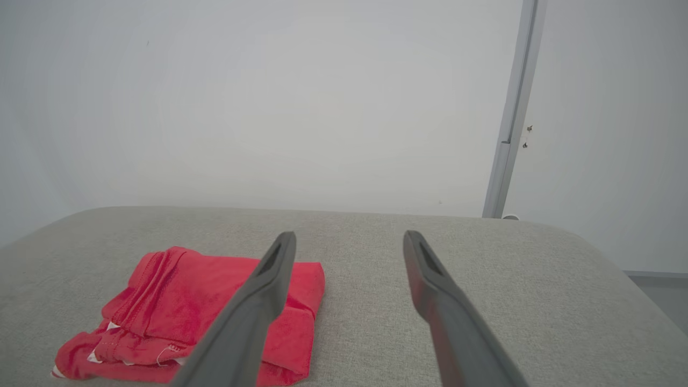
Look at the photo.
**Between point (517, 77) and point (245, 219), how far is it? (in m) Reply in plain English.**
The straight-line distance between point (245, 219) and point (517, 77) is 0.604 m.

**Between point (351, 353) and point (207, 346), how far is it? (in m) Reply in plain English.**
The straight-line distance between point (207, 346) and point (351, 353) is 0.220 m.

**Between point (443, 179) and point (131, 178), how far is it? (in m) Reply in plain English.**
The straight-line distance between point (131, 178) and point (443, 179) is 0.862 m.

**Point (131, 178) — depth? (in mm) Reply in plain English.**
Point (131, 178) appears at a camera distance of 761 mm.

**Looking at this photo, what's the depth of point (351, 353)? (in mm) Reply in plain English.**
Point (351, 353) appears at a camera distance of 245 mm.

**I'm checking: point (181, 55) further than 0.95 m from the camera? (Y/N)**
N

